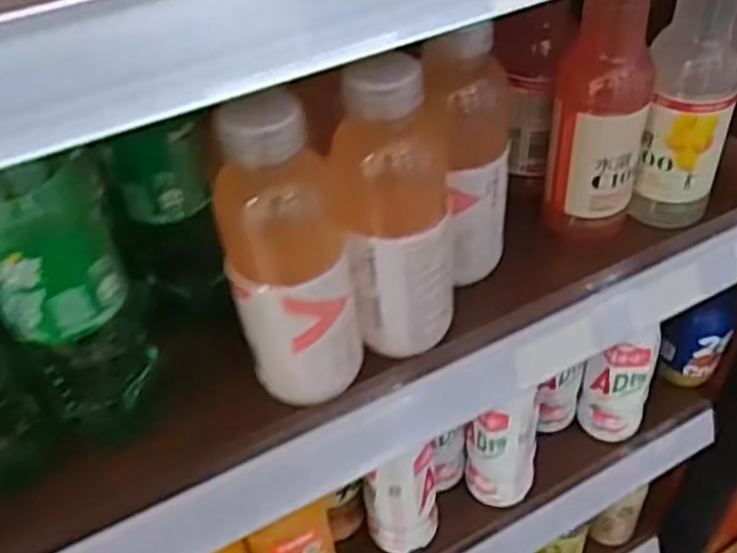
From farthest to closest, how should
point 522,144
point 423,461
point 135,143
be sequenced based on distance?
point 423,461 > point 522,144 > point 135,143

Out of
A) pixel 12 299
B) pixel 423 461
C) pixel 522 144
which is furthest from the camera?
pixel 423 461

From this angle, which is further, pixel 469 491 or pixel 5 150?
pixel 469 491

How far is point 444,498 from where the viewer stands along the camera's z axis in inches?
28.94

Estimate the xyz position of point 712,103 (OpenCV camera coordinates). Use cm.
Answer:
(22.9, -11.4, 48.0)

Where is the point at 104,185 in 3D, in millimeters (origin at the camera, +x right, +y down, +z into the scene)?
(-146, -50, 419)

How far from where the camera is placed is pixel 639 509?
973mm

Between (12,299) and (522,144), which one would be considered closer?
(12,299)

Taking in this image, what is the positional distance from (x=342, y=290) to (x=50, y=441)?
0.671 feet

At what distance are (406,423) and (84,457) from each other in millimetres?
199

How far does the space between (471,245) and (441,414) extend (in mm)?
113

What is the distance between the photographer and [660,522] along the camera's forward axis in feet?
3.357

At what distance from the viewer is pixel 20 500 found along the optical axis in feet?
1.436

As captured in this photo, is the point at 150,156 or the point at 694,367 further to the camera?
the point at 694,367

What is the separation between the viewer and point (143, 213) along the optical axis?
0.430m

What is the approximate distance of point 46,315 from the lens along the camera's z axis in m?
0.359

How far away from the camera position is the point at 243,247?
379mm

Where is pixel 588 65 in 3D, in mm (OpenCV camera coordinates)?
(141, -135, 468)

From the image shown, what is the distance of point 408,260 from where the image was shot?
1.357 feet

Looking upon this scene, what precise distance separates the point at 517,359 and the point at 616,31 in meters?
0.218

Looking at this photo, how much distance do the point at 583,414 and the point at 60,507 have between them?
1.737ft

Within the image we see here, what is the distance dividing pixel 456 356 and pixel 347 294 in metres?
0.097

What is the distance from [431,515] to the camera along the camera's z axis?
70.1cm
